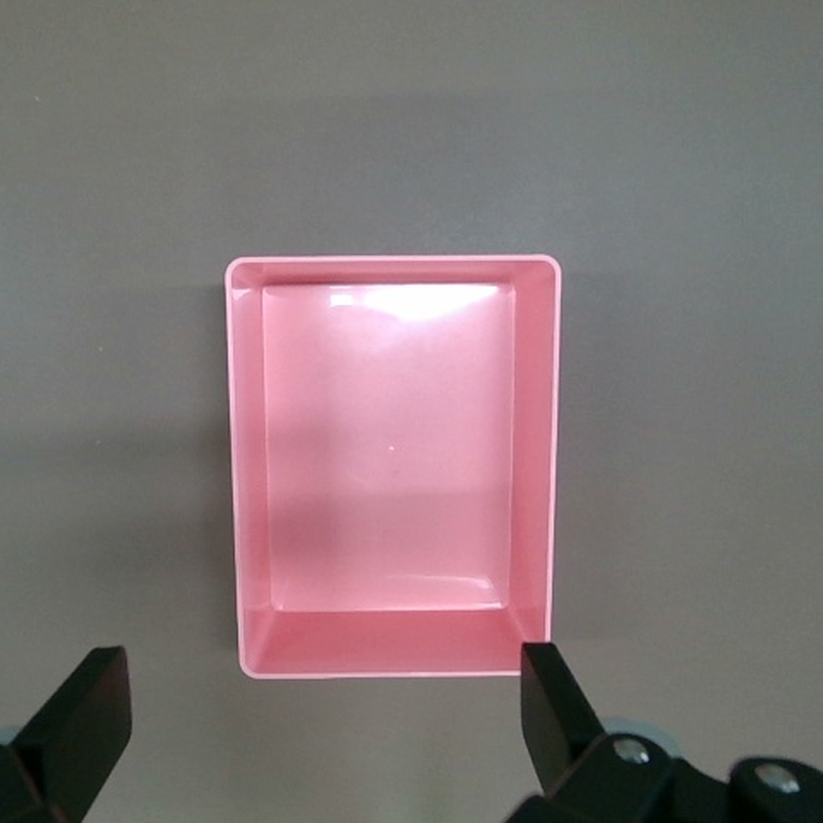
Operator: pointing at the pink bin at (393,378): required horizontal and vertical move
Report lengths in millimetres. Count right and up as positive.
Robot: [36, 42]
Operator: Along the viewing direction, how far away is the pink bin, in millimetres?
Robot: 581
